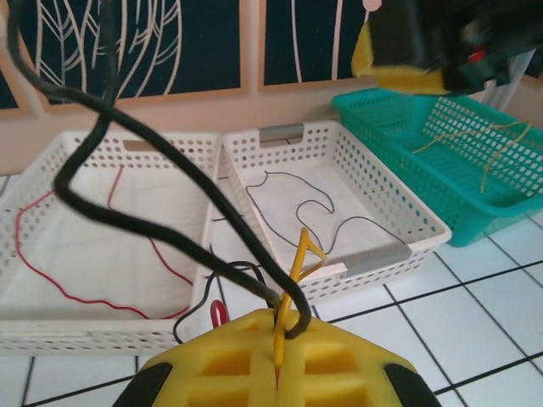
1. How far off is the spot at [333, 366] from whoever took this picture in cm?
Roughly 7.3 cm
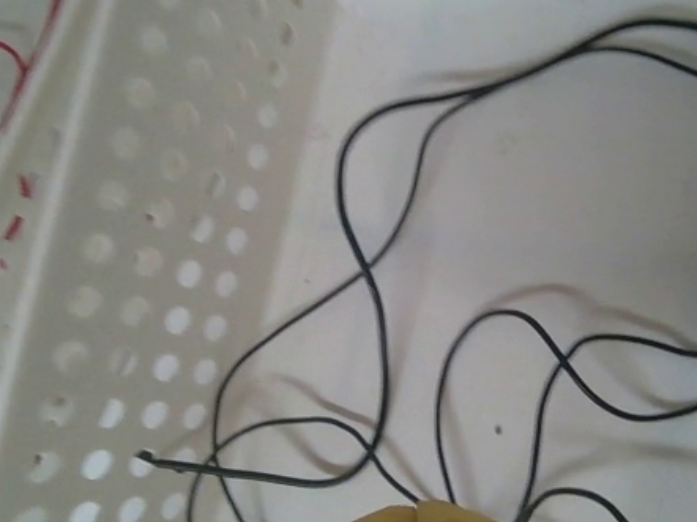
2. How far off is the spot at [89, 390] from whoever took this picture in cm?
Roughly 17.6 cm
